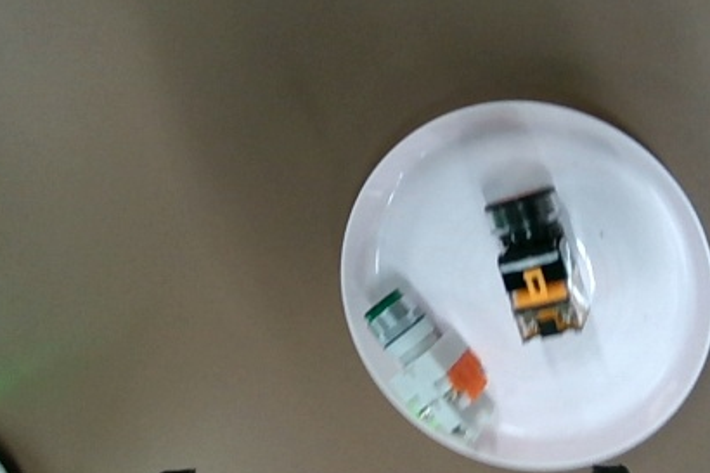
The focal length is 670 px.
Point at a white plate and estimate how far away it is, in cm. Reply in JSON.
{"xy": [579, 397], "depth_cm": 34.1}
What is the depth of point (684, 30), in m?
0.29
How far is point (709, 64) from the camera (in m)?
0.29
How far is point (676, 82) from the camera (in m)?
0.30
